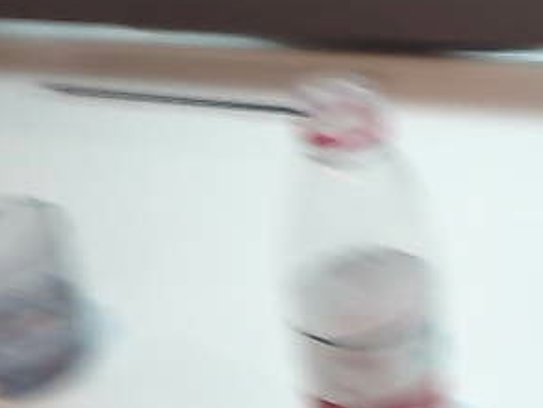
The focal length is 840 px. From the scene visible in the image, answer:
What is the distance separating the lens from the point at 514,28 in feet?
2.60

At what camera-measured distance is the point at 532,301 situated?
0.53 m

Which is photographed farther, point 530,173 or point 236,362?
point 530,173

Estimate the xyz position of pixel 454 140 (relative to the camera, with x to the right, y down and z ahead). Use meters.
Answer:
(0.159, -0.056, 0.721)

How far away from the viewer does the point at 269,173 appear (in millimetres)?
731

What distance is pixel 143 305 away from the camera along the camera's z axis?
0.61 meters

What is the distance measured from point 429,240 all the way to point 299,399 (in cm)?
16.8

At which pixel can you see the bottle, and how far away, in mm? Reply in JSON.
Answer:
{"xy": [362, 312], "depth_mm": 336}

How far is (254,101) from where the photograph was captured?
2.823 ft

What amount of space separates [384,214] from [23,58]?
0.85 m

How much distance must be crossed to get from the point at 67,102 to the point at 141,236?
30.8cm

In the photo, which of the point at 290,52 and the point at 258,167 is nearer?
the point at 258,167

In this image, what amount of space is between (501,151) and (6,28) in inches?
30.01

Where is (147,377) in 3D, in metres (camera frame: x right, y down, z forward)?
(-0.076, 0.107, 0.545)

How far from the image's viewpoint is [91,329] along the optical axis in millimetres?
592

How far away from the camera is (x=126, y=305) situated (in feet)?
2.01

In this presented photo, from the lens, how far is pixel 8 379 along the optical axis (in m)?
0.54
